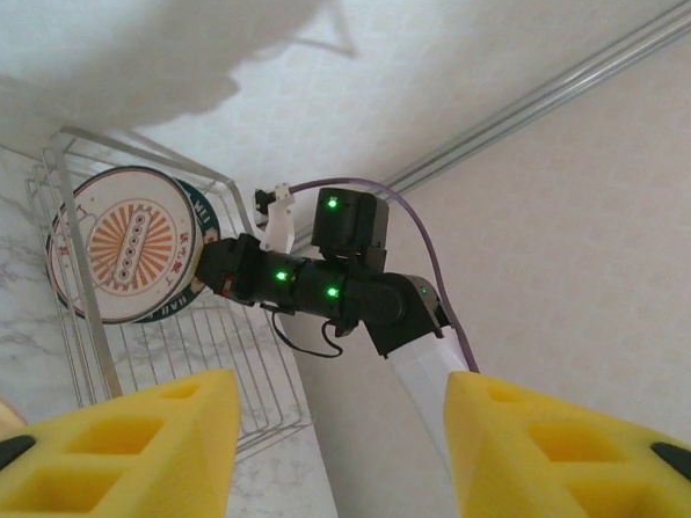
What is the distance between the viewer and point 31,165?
0.556 meters

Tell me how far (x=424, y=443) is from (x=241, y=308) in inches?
15.36

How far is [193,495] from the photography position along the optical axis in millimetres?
70

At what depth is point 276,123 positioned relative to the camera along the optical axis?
64.9cm

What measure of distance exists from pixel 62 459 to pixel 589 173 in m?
0.820

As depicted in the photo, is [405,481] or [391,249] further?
[391,249]

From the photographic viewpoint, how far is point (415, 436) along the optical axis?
30.97 inches

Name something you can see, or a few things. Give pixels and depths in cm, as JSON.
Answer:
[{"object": "motif plate", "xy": [131, 243], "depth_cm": 49.5}, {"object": "rack", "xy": [201, 359], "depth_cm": 65.6}]

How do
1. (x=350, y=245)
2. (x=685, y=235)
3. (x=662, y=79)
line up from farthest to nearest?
(x=662, y=79)
(x=685, y=235)
(x=350, y=245)

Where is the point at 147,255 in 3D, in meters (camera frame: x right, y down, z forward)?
(-0.215, -0.004, 0.489)

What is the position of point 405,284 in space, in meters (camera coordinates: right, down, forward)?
(0.053, 0.023, 0.406)

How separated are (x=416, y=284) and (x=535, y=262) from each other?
420 millimetres

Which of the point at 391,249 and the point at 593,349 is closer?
the point at 593,349

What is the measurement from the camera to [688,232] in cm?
65.6

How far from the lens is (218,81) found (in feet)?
1.797

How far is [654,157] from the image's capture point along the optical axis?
0.695 metres

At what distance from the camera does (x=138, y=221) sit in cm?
49.9

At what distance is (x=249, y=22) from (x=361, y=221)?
0.261 meters
